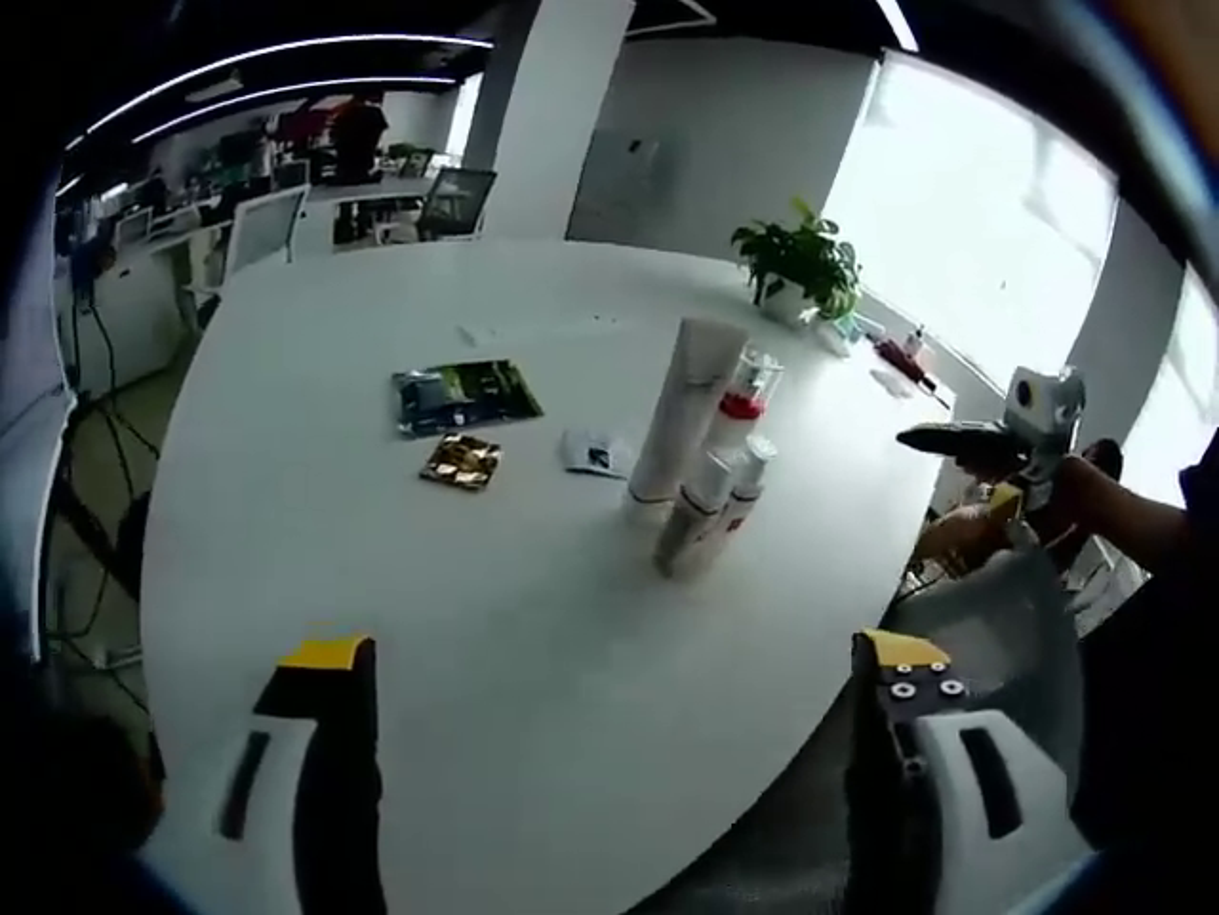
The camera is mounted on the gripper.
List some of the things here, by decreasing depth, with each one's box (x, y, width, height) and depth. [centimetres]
office chair: [398, 149, 38, 28]; 256.4 cm
office chair: [417, 168, 80, 72]; 169.8 cm
green potted plant: [731, 198, 130, 128]; 90.7 cm
white packet: [560, 429, 72, 49]; 39.7 cm
gold foil packet: [421, 435, 80, 57]; 34.6 cm
clear bottle with red: [705, 347, 78, 109]; 28.8 cm
small white bottle: [697, 435, 80, 131]; 26.4 cm
small white bottle: [653, 452, 82, 126]; 26.0 cm
tall white bottle: [627, 318, 122, 202]; 24.6 cm

